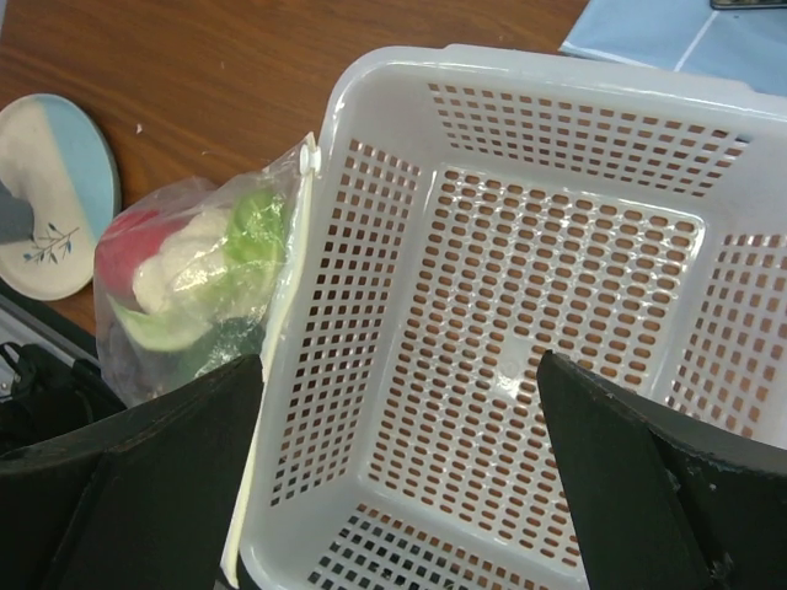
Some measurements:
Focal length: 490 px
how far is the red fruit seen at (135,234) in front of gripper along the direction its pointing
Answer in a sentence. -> The remaining forward travel before the fingers are even with the red fruit seen at (135,234) is 16.5 cm.
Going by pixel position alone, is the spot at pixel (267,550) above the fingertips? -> No.
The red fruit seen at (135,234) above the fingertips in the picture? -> Yes.
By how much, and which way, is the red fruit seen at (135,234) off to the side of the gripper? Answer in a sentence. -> The arm's lateral step to align the jaws with the red fruit seen at (135,234) is 18.2 cm to the left.
